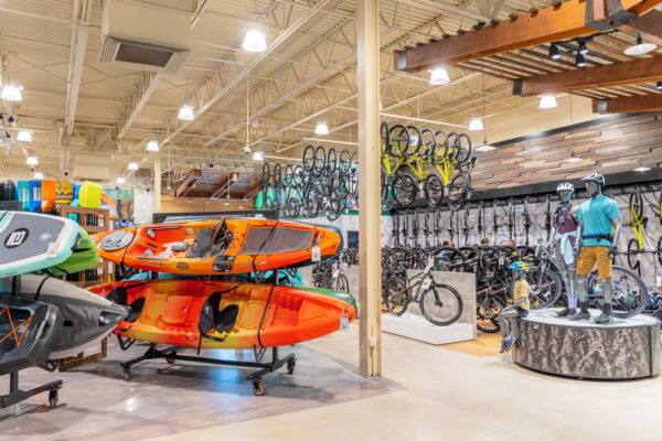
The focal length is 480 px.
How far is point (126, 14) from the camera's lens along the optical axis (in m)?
6.14

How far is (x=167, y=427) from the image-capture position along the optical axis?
362 cm

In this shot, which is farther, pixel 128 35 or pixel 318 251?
pixel 128 35

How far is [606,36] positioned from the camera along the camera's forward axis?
5309 mm

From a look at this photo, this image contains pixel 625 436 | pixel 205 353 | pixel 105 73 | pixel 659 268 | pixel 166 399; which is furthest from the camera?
pixel 105 73

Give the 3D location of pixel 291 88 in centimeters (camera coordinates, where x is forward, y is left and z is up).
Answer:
(1262, 103, 347)

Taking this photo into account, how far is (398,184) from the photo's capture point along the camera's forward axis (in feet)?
28.3

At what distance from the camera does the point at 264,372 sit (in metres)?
4.61

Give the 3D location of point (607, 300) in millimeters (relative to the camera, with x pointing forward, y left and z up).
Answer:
(5109, -2945, -852)

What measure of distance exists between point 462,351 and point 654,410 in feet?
8.28

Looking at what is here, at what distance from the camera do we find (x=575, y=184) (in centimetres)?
1042

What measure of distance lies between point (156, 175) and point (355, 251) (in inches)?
360

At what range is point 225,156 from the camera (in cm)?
1953

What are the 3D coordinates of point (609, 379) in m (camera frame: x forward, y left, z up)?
(4.80, -2.79, -1.60)

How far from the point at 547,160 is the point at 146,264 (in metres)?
10.6

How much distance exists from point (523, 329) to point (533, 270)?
8.89ft

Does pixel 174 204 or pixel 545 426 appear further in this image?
pixel 174 204

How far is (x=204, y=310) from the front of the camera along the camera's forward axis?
4879 mm

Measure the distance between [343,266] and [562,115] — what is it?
731 centimetres

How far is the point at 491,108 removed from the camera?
15.0 metres

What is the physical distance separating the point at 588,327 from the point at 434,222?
9.25 meters

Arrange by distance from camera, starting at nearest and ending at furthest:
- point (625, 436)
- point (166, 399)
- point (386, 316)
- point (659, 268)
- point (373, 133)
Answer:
point (625, 436) → point (166, 399) → point (373, 133) → point (386, 316) → point (659, 268)
